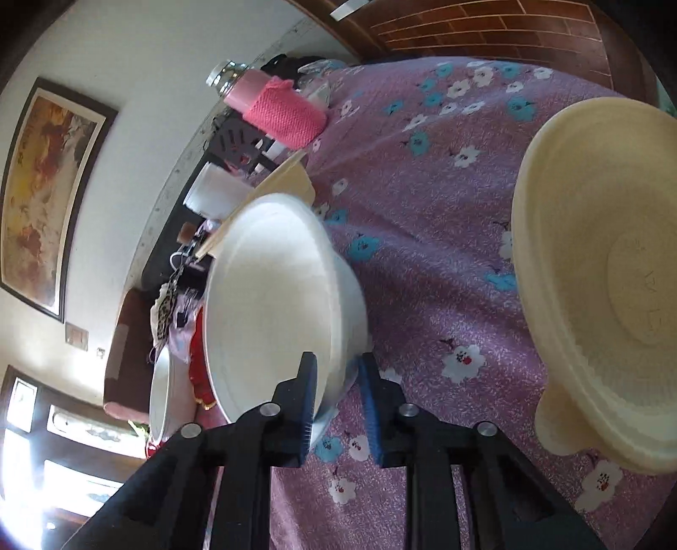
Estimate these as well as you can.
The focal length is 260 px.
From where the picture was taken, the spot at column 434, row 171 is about 161 mm away.
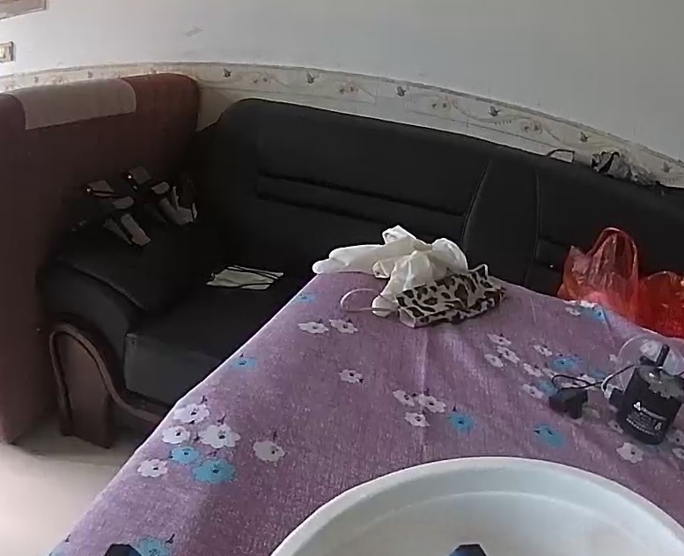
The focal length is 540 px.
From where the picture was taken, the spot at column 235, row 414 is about 360 mm away.
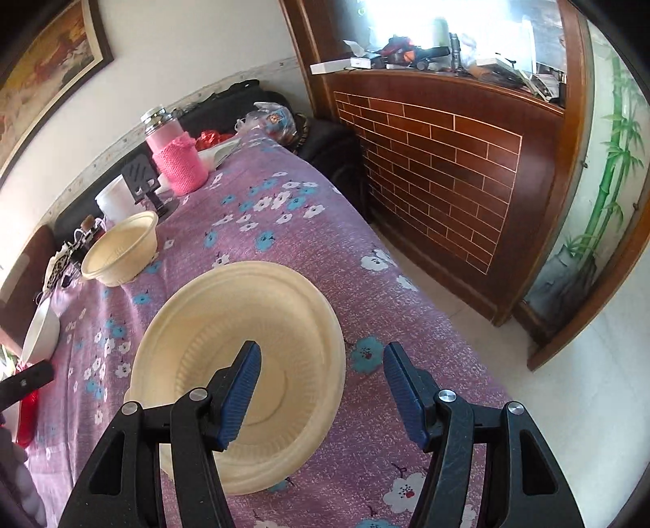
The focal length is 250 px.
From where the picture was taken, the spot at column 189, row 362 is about 162 mm away.
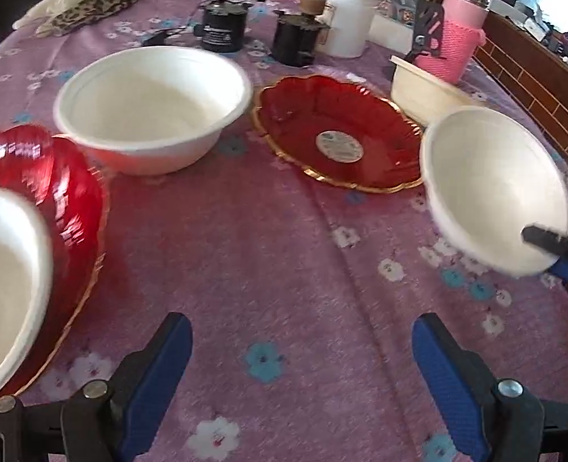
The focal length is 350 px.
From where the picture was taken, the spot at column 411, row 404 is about 173 mm away.
